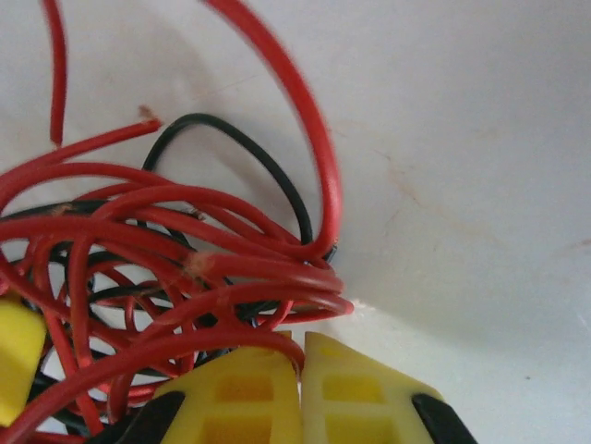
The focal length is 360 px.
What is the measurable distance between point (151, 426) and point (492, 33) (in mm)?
94

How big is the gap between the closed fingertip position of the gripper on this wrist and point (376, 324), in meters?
0.025

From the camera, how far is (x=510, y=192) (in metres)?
0.079

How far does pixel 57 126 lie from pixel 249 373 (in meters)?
0.130

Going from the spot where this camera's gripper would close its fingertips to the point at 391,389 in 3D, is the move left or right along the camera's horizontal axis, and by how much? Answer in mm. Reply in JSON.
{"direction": "right", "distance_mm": 16}

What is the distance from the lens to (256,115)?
102mm

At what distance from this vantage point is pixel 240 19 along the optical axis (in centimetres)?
9.4

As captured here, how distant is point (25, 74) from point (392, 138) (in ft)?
0.490

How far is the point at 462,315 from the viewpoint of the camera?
3.63 inches

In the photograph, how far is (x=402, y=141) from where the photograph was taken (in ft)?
0.283

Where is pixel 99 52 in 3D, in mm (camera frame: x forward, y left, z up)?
(123, 66, 58)

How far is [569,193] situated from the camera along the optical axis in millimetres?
74

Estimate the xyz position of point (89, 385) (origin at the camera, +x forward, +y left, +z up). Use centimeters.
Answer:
(6.9, 3.9, -3.1)

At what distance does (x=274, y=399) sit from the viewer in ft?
0.205

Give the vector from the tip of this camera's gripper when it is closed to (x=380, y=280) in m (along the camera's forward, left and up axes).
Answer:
(0.006, -0.023, 0.018)

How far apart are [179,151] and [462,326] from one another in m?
0.099

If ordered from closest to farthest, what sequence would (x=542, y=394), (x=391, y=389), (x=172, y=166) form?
(x=391, y=389), (x=542, y=394), (x=172, y=166)

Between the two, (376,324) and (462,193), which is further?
(376,324)

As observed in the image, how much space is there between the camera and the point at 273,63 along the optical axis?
92 millimetres

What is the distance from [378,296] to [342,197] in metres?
0.030

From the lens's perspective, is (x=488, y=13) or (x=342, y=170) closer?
(x=488, y=13)

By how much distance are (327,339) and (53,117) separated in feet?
0.447

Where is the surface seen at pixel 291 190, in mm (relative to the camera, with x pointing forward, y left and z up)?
(101, 1, 9)

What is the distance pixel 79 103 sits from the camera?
135mm

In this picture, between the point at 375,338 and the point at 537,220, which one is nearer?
the point at 537,220

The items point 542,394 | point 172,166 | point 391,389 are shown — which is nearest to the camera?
point 391,389

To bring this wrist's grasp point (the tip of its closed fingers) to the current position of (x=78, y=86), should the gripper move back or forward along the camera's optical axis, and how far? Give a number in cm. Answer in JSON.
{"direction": "forward", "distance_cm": 3.9}
